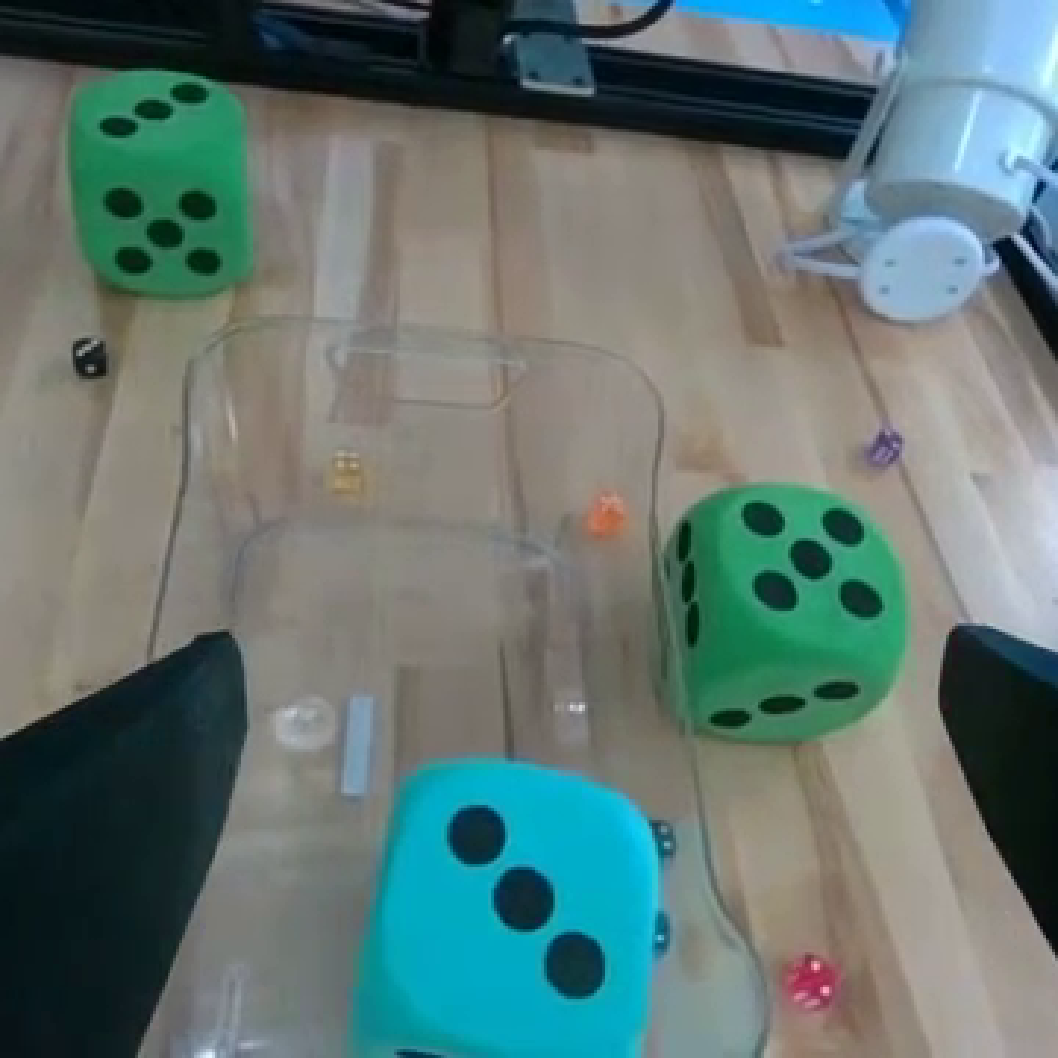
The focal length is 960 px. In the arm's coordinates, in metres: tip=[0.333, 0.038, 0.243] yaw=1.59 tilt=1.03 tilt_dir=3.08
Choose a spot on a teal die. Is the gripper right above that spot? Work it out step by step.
Teal die: pixel (506, 959)
Spot straight below the gripper: (487, 1014)
Error right in the picture ≈ 0.005 m
Error up in the picture ≈ 0.013 m
Picture right, in the arm's axes = (cos(yaw), sin(yaw)) = (cos(1.59), sin(1.59)) = (-0.019, 1.000)
Picture up, in the arm's axes = (-sin(yaw), cos(yaw)) = (-1.000, -0.019)
Move = error right × picture right + error up × picture up = 0.005 × (-0.019, 1.000) + 0.013 × (-1.000, -0.019) = (-0.013, 0.005) m
New position = tip + move = (0.333, 0.038) + (-0.013, 0.005) = (0.320, 0.043) m
Distance to move = √((-0.013)² + 0.005²) = 0.014 m
Lined up (within 0.02 m)? 0.014 < 0.02, so yes
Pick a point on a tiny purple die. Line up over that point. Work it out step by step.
Tiny purple die: pixel (883, 451)
Spot straight below the gripper: (487, 1014)
Error right in the picture ≈ 0.210 m
Error up in the picture ≈ 0.291 m
Picture right, in the arm's axes = (cos(yaw), sin(yaw)) = (cos(1.59), sin(1.59)) = (-0.019, 1.000)
Picture up, in the arm's axes = (-sin(yaw), cos(yaw)) = (-1.000, -0.019)
Move = error right × picture right + error up × picture up = 0.210 × (-0.019, 1.000) + 0.291 × (-1.000, -0.019) = (-0.295, 0.204) m
New position = tip + move = (0.333, 0.038) + (-0.295, 0.204) = (0.038, 0.242) m
Distance to move = √((-0.295)² + 0.204²) = 0.359 m
Lined up before the move (within 0.02 m)? 0.359 ≥ 0.02, so no
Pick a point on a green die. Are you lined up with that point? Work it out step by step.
Green die: pixel (160, 127)
Spot straight below the gripper: (487, 1014)
Error right in the picture ≈ -0.161 m
Error up in the picture ≈ 0.362 m
Picture right, in the arm's axes = (cos(yaw), sin(yaw)) = (cos(1.59), sin(1.59)) = (-0.019, 1.000)
Picture up, in the arm's axes = (-sin(yaw), cos(yaw)) = (-1.000, -0.019)
Move = error right × picture right + error up × picture up = -0.161 × (-0.019, 1.000) + 0.362 × (-1.000, -0.019) = (-0.359, -0.168) m
New position = tip + move = (0.333, 0.038) + (-0.359, -0.168) = (-0.026, -0.130) m
Distance to move = √((-0.359)² + (-0.168)²) = 0.396 m
Lined up (within 0.02 m)? 0.396 ≥ 0.02, so no
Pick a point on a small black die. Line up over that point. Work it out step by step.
Small black die: pixel (86, 351)
Spot straight below the gripper: (487, 1014)
Error right in the picture ≈ -0.188 m
Error up in the picture ≈ 0.283 m
Picture right, in the arm's axes = (cos(yaw), sin(yaw)) = (cos(1.59), sin(1.59)) = (-0.019, 1.000)
Picture up, in the arm's axes = (-sin(yaw), cos(yaw)) = (-1.000, -0.019)
Move = error right × picture right + error up × picture up = -0.188 × (-0.019, 1.000) + 0.283 × (-1.000, -0.019) = (-0.279, -0.193) m
New position = tip + move = (0.333, 0.038) + (-0.279, -0.193) = (0.054, -0.155) m
Distance to move = √((-0.279)² + (-0.193)²) = 0.339 m
Lined up before the move (within 0.02 m)? 0.339 ≥ 0.02, so no
